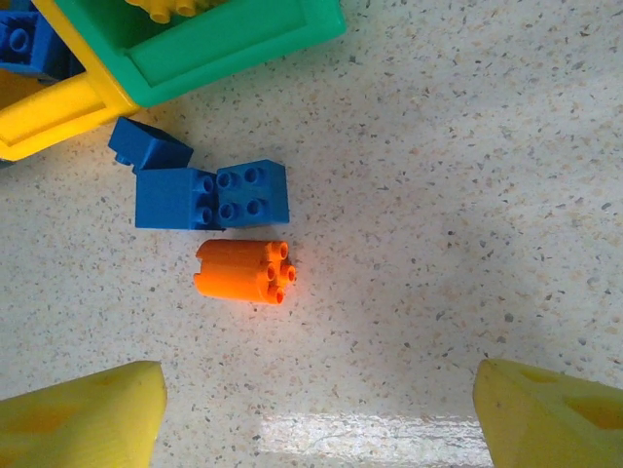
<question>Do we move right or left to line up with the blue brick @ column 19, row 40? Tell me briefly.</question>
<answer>Should be left.</answer>
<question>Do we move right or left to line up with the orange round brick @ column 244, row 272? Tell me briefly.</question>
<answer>Should be left.</answer>
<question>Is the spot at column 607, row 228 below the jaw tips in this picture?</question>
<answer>No.</answer>
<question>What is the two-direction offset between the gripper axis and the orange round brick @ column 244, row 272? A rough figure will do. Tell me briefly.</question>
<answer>Move the gripper 34mm left and 23mm down.</answer>
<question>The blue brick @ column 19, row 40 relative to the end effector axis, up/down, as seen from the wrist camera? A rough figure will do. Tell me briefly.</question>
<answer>Nudge it 78mm up.</answer>
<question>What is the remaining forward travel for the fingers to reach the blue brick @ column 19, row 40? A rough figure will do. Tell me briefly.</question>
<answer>181mm.</answer>
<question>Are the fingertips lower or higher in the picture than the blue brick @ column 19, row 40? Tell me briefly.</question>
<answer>In the picture, the fingertips appear lower than the blue brick @ column 19, row 40.</answer>
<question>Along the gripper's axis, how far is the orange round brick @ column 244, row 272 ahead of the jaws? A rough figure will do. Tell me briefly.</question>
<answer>Around 87mm forward.</answer>
